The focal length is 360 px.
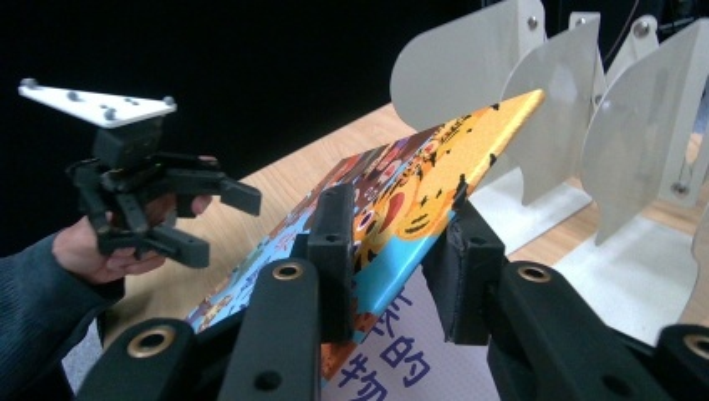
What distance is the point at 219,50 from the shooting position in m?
0.861

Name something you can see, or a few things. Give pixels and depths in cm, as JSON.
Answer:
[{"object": "rack", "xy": [586, 107], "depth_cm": 28.7}]

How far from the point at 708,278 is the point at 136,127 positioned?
0.359m

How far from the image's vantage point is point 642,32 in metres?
0.237

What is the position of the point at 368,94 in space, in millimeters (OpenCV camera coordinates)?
(47, -339, 1165)

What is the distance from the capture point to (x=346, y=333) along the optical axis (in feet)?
0.263

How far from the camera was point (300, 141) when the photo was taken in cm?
105.5

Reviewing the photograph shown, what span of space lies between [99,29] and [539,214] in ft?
2.814

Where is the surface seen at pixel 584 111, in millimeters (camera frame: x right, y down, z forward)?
(184, -71, 288)

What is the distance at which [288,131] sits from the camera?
1.027 meters

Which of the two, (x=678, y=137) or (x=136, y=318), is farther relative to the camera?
(x=136, y=318)

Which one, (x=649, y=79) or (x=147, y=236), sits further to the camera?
(x=147, y=236)

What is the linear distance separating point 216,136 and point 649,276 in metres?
0.892

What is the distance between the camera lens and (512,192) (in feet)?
1.197

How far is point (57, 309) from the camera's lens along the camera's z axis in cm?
31.8

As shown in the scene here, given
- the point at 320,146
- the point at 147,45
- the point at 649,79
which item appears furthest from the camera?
the point at 147,45

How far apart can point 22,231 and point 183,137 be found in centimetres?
38.8

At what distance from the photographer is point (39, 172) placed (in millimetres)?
763
